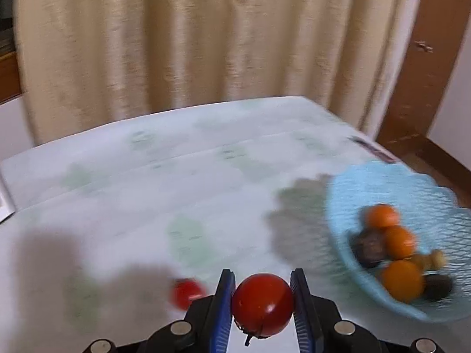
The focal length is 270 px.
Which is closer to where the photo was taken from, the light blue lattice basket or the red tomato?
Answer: The red tomato
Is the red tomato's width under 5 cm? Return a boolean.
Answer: True
